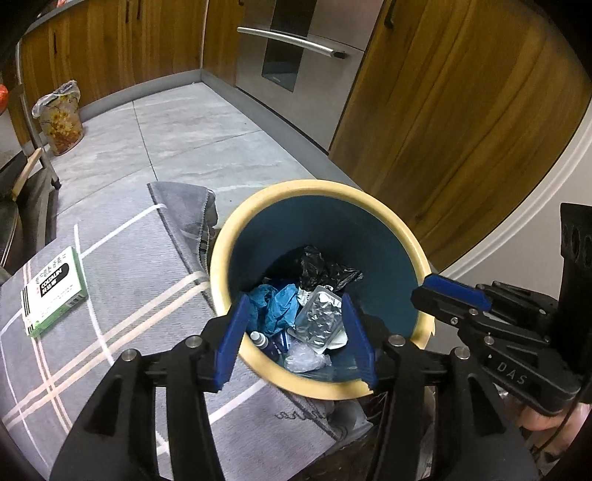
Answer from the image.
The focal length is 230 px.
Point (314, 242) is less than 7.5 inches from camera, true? No.
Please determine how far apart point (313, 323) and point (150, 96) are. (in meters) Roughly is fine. 1.40 meters.
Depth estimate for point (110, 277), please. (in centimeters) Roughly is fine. 20 centimeters.
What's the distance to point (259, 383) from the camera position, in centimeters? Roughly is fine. 18 centimeters.
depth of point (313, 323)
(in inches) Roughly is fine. 13 inches.
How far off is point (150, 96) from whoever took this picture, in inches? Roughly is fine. 36 inches.
